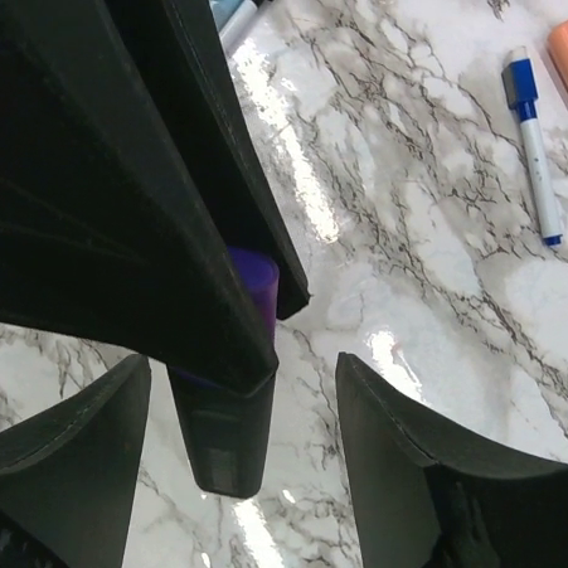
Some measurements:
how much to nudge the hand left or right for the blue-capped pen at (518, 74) 14.9 centimeters to the right
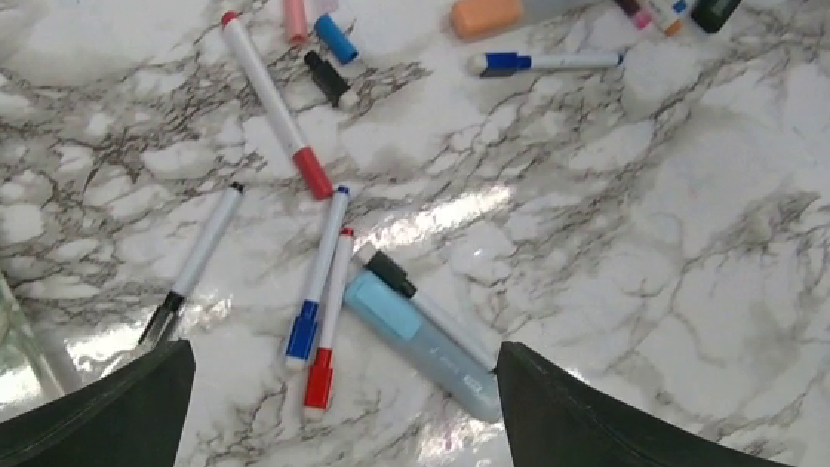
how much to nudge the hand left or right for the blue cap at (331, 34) 1.7 centimeters to the left
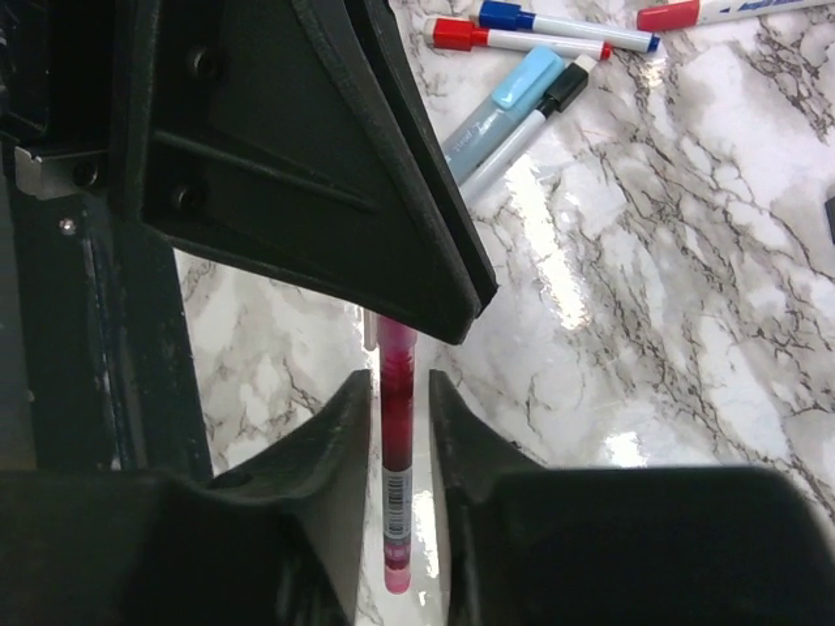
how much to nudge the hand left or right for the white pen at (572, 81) 9.2 centimeters to the right
